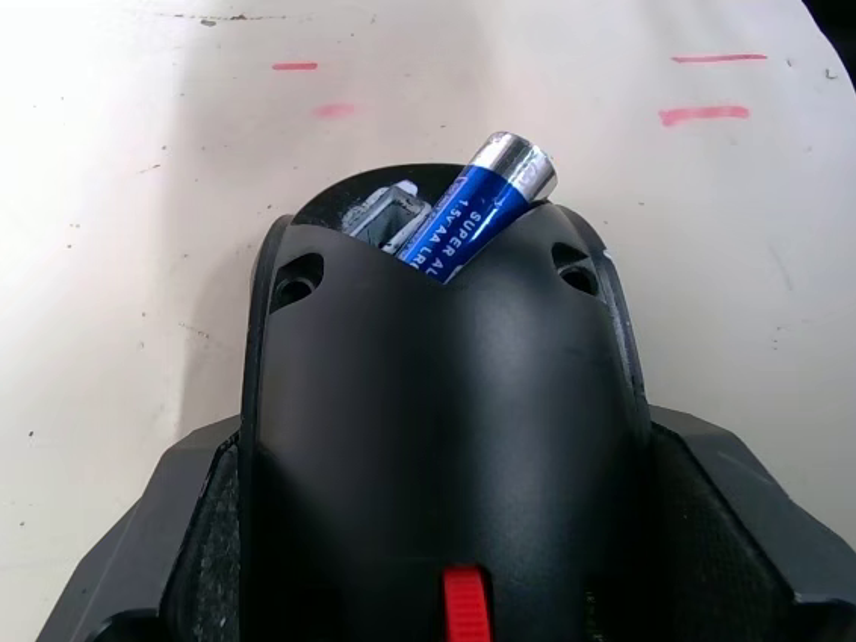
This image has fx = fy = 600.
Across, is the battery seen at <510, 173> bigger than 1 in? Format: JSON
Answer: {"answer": false}
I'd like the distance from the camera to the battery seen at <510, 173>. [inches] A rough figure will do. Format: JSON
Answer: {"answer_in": 4}
